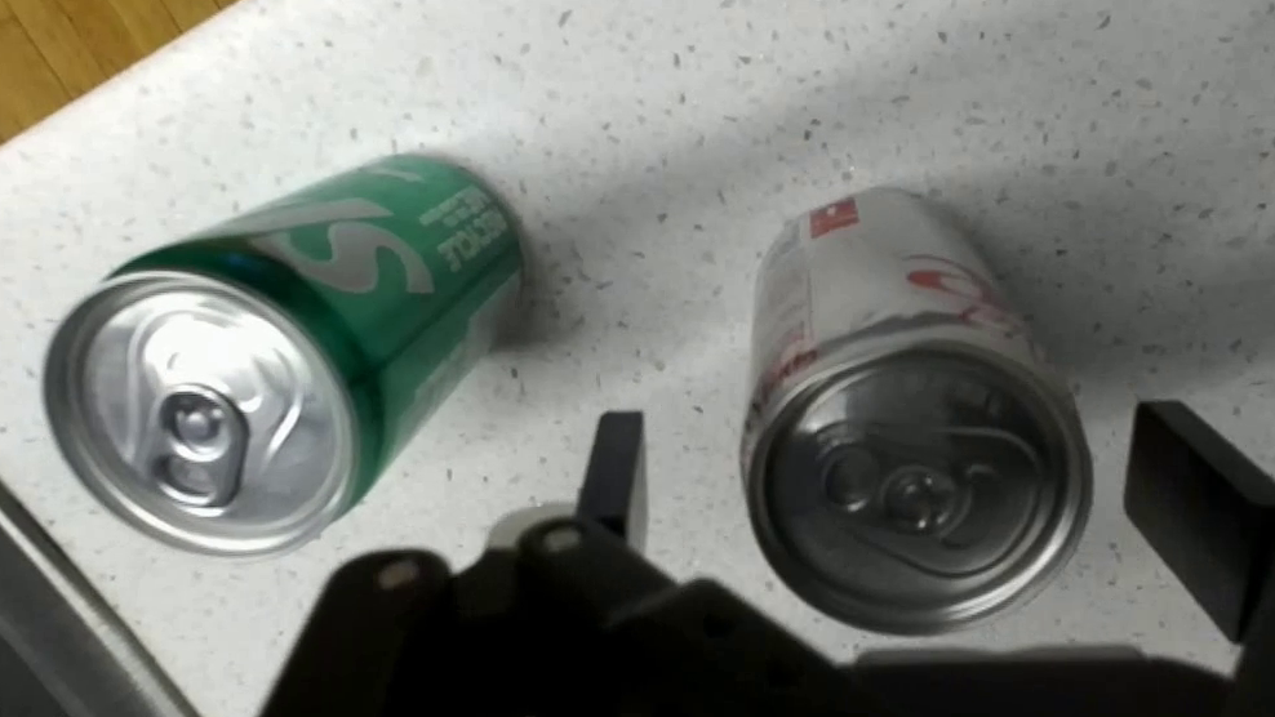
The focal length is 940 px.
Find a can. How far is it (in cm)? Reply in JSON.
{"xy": [258, 356], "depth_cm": 15.3}
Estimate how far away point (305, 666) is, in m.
0.092
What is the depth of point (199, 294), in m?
0.150
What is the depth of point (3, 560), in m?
0.305
